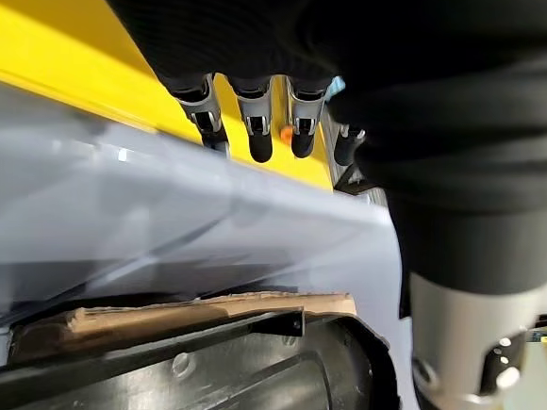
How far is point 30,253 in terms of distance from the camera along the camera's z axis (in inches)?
7.08

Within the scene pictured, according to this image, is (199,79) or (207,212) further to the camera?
(207,212)

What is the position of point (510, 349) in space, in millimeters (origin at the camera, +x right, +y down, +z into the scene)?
(47, 29, 57)

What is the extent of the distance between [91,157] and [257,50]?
0.195 ft

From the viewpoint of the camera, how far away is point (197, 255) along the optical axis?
0.751 feet

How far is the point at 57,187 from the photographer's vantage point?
122mm

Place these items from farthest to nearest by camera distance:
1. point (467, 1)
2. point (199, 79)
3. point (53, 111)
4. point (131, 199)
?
point (131, 199) → point (199, 79) → point (53, 111) → point (467, 1)

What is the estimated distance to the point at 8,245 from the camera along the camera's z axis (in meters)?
0.165

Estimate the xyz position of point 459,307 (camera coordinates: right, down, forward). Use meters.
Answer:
(0.037, 0.020, 0.057)

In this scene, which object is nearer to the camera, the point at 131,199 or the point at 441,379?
the point at 441,379

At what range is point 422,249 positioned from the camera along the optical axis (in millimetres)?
59

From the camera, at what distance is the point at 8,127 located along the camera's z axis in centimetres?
7.8

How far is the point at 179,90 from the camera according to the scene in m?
0.119

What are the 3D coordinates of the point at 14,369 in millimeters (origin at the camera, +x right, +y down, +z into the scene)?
(-106, 68, 118)

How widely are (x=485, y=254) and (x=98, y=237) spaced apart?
19.4 centimetres

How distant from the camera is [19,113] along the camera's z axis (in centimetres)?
8.0

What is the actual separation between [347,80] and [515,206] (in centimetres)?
3.6

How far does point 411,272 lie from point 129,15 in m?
0.085

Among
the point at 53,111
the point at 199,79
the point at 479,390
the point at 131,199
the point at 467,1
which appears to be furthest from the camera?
the point at 131,199

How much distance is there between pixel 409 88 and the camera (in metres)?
0.048

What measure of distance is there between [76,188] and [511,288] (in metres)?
0.149

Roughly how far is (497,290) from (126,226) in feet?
0.576

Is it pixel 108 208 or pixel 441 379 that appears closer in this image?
pixel 441 379
